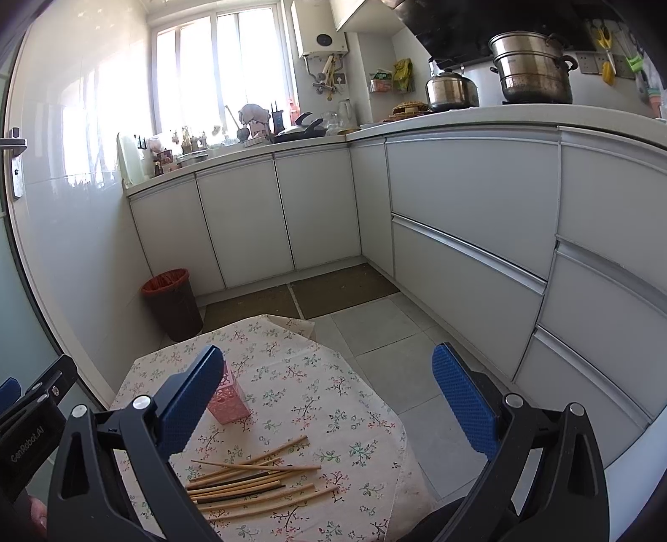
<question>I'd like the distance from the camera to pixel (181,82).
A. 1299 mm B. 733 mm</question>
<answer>A</answer>
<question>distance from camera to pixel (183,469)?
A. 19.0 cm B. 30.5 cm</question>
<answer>B</answer>
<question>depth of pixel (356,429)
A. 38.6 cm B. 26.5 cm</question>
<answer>A</answer>
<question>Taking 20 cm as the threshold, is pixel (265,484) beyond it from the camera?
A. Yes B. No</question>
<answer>A</answer>
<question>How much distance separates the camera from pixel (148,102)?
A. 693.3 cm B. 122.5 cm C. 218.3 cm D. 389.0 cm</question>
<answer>B</answer>
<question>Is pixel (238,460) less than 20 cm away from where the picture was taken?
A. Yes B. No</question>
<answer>B</answer>
